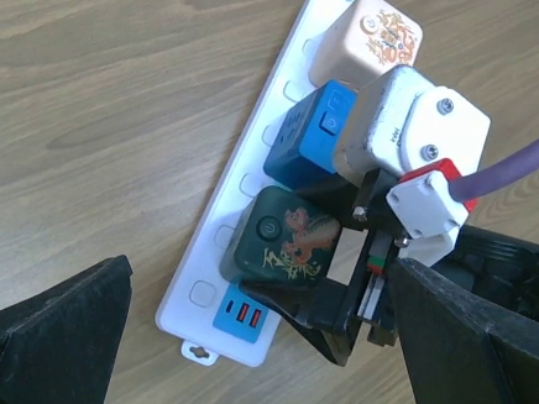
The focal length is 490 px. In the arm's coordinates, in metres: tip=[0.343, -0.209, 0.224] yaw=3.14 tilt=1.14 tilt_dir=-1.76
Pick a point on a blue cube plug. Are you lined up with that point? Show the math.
Blue cube plug: pixel (298, 162)
Going straight down, the gripper lands at: (165, 294)
Error right in the image ≈ 0.072 m
Error up in the image ≈ 0.081 m
Image right, in the arm's axes = (cos(yaw), sin(yaw)) = (cos(3.14), sin(3.14)) = (-1.000, 0.002)
Image up, in the arm's axes = (-sin(yaw), cos(yaw)) = (-0.002, -1.000)
Move = error right * image right + error up * image up = 0.072 * (-1.000, 0.002) + 0.081 * (-0.002, -1.000) = (-0.072, -0.081) m
Goal = tip + move = (0.343, -0.209) + (-0.072, -0.081) = (0.271, -0.290) m
Length of the move = sqrt((-0.072)^2 + (-0.081)^2) = 0.108 m
Lined up (within 0.02 m)? 0.108 >= 0.02, so no
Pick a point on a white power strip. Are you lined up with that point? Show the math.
White power strip: pixel (189, 308)
Going straight down, the gripper lands at: (165, 294)
Error right in the image ≈ 0.016 m
Error up in the image ≈ -0.009 m
Image right, in the arm's axes = (cos(yaw), sin(yaw)) = (cos(3.14), sin(3.14)) = (-1.000, 0.002)
Image up, in the arm's axes = (-sin(yaw), cos(yaw)) = (-0.002, -1.000)
Move = error right * image right + error up * image up = 0.016 * (-1.000, 0.002) + (-0.009) * (-0.002, -1.000) = (-0.016, 0.009) m
Goal = tip + move = (0.343, -0.209) + (-0.016, 0.009) = (0.327, -0.200) m
Length of the move = sqrt((-0.016)^2 + 0.009^2) = 0.018 m
Lined up (within 0.02 m)? 0.018 < 0.02, so yes
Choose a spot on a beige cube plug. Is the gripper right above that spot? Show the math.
Beige cube plug: pixel (372, 38)
Going straight down, the gripper lands at: (165, 294)
Error right in the image ≈ 0.123 m
Error up in the image ≈ 0.172 m
Image right, in the arm's axes = (cos(yaw), sin(yaw)) = (cos(3.14), sin(3.14)) = (-1.000, 0.002)
Image up, in the arm's axes = (-sin(yaw), cos(yaw)) = (-0.002, -1.000)
Move = error right * image right + error up * image up = 0.123 * (-1.000, 0.002) + 0.172 * (-0.002, -1.000) = (-0.123, -0.172) m
Goal = tip + move = (0.343, -0.209) + (-0.123, -0.172) = (0.220, -0.381) m
Length of the move = sqrt((-0.123)^2 + (-0.172)^2) = 0.211 m
Lined up (within 0.02 m)? 0.211 >= 0.02, so no
